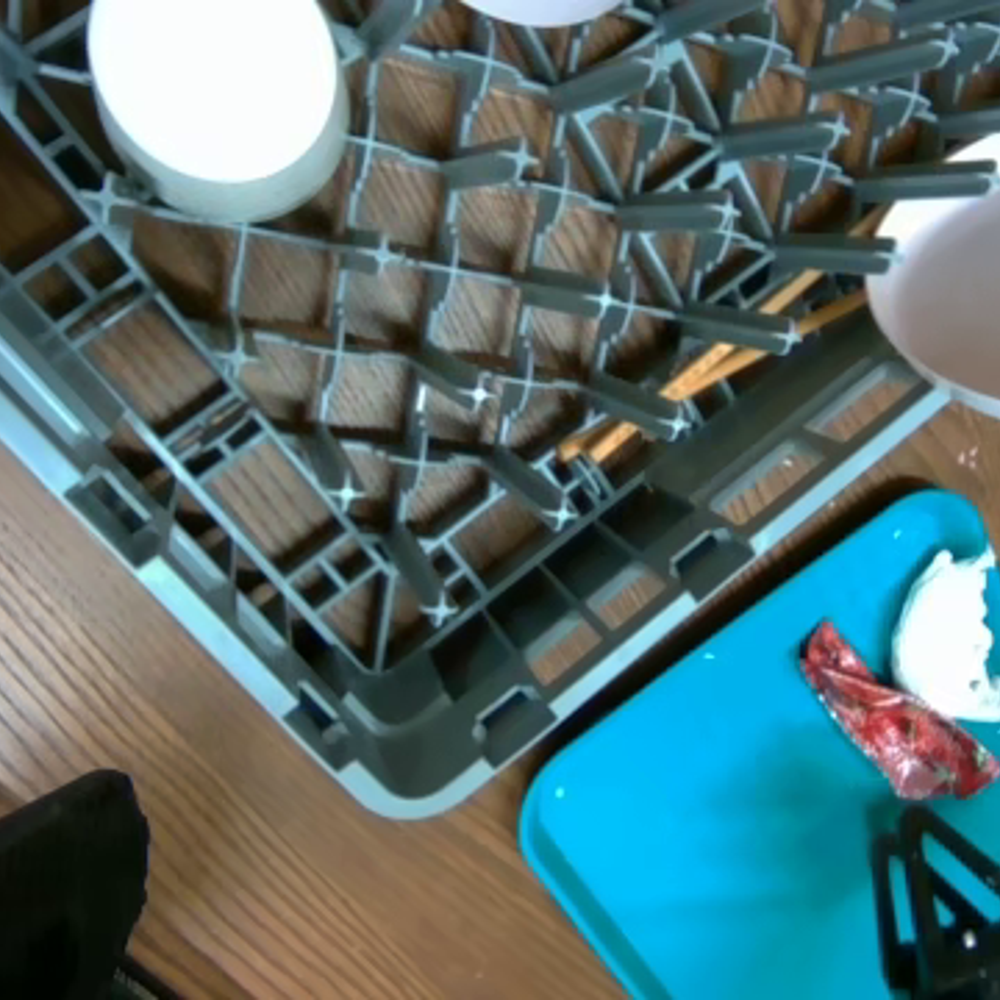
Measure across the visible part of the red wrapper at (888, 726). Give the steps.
Physical size: about 4.1 cm
Edges: (866, 754), (911, 698)
Size in pixels = sqrt((911 - 866)^2 + (754 - 698)^2) = 72 px
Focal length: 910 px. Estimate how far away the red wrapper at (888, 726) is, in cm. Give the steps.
Distance from the camera = focal length * physical size / size in pixels = 910 * 4.1 / 72 = 51.8 cm
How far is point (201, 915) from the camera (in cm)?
40.4
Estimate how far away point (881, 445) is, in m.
0.35
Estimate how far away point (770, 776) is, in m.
0.51
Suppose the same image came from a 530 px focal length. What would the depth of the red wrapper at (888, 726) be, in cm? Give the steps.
Distance from the camera = focal length * physical size / size in pixels = 530 * 4.1 / 72 = 30.2 cm
